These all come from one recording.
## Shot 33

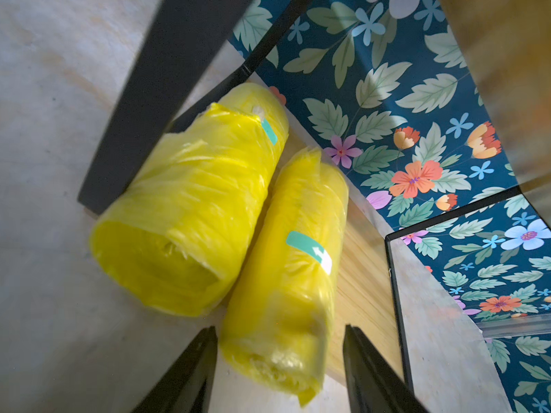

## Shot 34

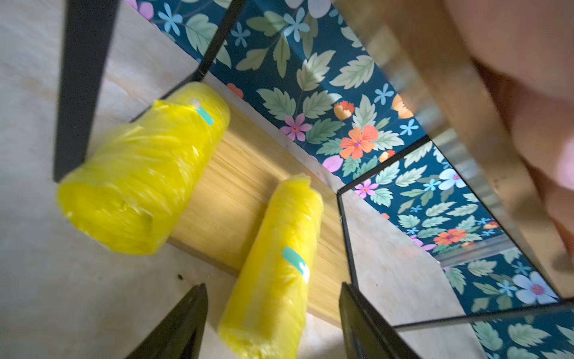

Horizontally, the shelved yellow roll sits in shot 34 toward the left.
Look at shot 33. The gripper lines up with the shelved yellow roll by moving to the left.
